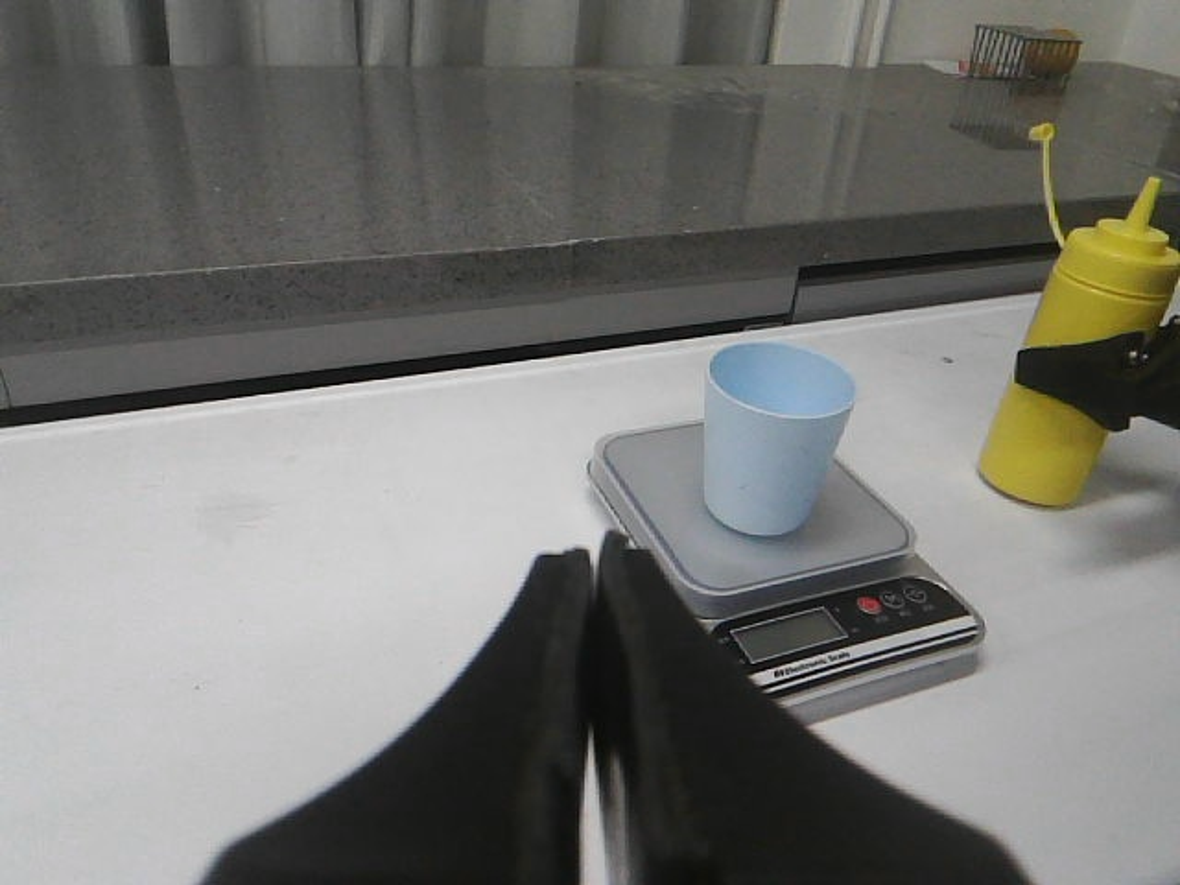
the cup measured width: 6.5 centimeters
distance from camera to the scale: 44.9 centimeters
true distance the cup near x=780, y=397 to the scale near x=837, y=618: 12.0 centimeters
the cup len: 10.2 centimeters
